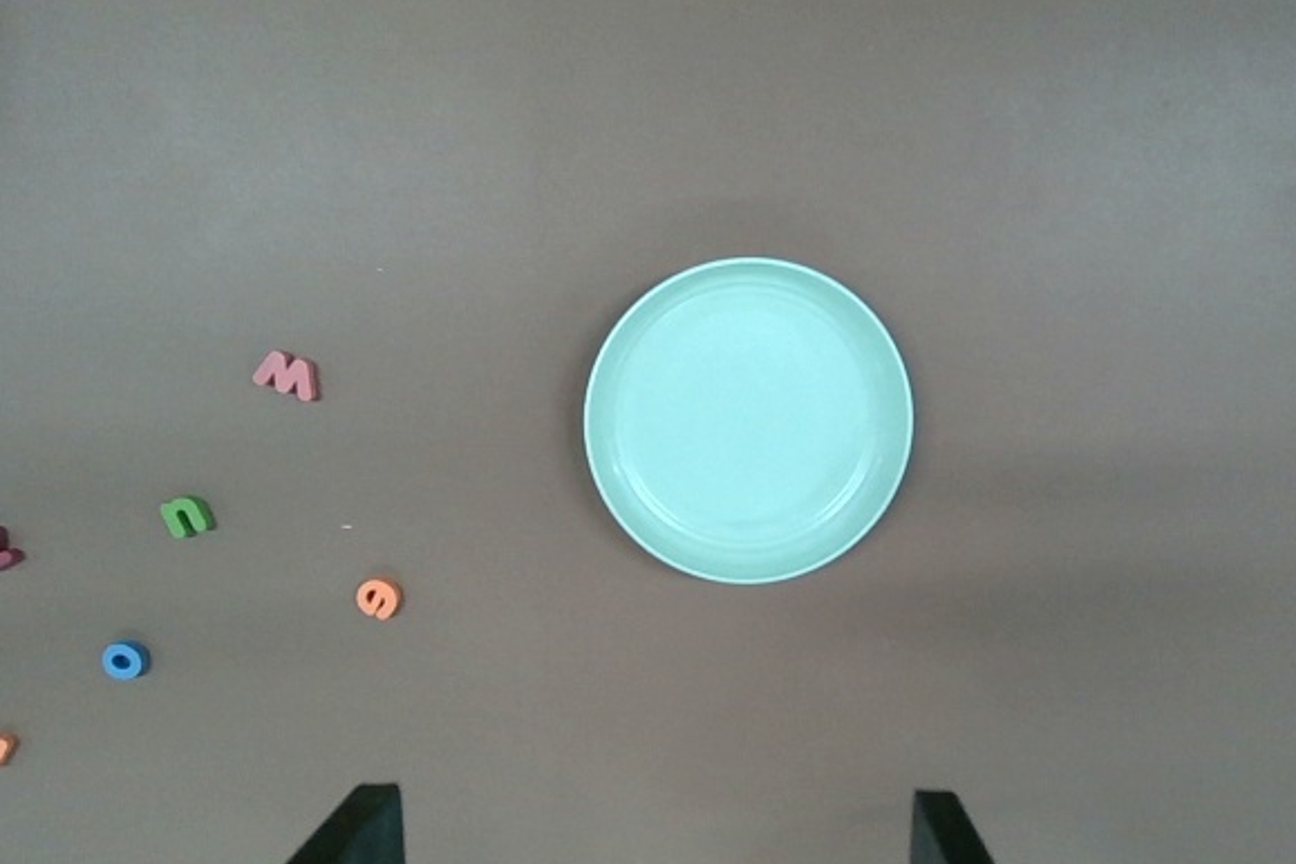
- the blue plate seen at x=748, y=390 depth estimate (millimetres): 538
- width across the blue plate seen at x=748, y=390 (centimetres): 19.8
